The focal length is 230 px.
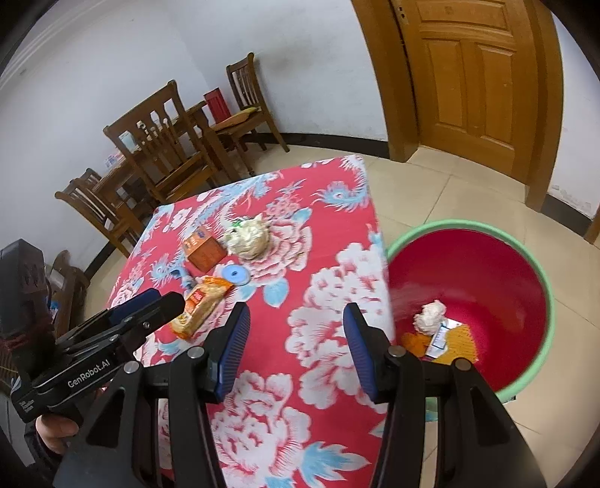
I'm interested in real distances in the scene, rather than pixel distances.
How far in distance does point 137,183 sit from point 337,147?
5.905ft

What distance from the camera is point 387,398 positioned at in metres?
0.06

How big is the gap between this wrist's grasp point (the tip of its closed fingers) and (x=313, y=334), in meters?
0.10

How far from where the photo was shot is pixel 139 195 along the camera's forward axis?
4.765ft

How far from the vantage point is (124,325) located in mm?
111

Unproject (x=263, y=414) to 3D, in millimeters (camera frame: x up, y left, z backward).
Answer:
(-157, 33, -176)

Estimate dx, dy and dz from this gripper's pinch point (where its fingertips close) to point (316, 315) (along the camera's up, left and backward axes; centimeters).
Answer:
(-3.3, -1.8, -10.1)

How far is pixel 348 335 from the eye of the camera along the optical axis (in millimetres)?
109

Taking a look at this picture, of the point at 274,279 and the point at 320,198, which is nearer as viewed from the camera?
the point at 274,279

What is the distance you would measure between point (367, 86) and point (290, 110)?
752 mm

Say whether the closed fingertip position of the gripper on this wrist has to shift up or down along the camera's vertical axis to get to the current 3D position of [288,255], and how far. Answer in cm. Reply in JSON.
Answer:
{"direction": "up", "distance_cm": 2.8}

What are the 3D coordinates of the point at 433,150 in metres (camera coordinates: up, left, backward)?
(0.644, -0.891, -1.228)

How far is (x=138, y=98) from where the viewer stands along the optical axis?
5.230ft

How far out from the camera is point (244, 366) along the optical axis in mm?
216

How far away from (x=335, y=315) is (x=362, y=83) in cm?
132.5

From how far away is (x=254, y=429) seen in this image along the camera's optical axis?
16.7 centimetres

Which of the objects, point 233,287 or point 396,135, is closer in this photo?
point 233,287

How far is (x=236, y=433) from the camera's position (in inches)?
6.60

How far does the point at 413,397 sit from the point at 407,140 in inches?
58.02

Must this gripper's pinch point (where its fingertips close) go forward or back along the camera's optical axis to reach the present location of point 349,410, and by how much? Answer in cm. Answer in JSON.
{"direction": "forward", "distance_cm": 2.9}

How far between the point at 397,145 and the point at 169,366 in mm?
1445

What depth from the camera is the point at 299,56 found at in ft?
3.64

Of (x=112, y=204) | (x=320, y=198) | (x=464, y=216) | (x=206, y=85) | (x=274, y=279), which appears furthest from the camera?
(x=206, y=85)

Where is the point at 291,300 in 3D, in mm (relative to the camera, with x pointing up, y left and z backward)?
(-58, 8, -253)

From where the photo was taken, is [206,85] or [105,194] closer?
[105,194]

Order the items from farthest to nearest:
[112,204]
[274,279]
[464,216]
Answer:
[112,204], [464,216], [274,279]

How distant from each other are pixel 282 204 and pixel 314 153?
1.46 m
